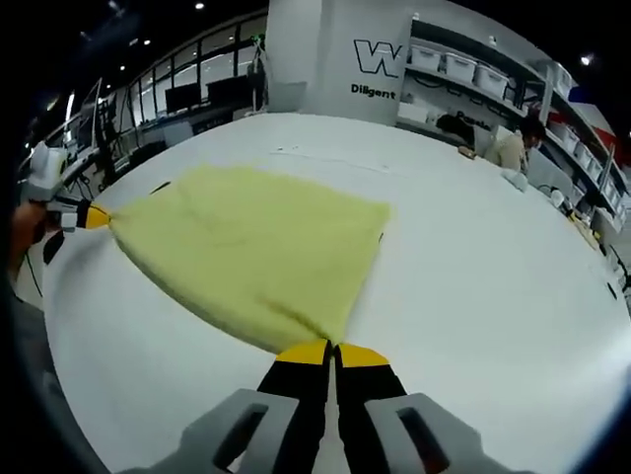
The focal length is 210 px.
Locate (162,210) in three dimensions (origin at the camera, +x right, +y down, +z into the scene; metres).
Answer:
(-0.236, -0.053, 0.224)

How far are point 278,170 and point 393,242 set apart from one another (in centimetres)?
23.1

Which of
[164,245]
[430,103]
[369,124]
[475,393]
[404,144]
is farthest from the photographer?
[430,103]

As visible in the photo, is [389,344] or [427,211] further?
[427,211]

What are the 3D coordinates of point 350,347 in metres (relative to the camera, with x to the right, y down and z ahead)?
(0.012, 0.052, 0.100)

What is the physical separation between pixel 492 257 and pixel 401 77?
1.850 meters

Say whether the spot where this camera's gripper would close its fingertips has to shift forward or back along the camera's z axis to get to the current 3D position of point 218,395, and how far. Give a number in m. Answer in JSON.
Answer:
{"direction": "back", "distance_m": 0.031}

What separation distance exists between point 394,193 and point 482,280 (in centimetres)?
18.3

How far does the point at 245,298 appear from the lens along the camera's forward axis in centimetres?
14.3

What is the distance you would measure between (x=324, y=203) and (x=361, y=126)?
2.033ft

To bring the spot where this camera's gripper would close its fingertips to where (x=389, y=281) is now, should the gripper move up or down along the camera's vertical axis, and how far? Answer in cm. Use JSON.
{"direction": "up", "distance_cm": 2.5}

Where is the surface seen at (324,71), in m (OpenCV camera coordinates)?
(-0.038, -2.096, 1.824)

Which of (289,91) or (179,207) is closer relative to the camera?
(179,207)

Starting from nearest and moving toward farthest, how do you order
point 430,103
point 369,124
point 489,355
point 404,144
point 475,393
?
point 475,393
point 489,355
point 404,144
point 369,124
point 430,103

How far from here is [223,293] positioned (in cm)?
14.4

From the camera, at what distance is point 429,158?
0.485m

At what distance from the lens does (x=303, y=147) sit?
43.4 centimetres

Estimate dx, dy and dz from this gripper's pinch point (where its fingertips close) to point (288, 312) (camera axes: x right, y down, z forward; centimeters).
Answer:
(-3.8, -1.1, 0.9)

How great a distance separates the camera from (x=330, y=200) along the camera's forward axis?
0.254 meters

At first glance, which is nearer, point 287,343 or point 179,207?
point 287,343

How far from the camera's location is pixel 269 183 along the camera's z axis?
11.20 inches

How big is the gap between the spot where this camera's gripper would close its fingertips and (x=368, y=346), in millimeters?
24

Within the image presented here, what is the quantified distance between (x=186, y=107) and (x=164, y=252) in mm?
2987

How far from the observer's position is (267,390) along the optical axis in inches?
2.42

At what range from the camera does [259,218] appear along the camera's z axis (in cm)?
21.9

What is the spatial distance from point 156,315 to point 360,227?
218 millimetres

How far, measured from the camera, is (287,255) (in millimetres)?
179
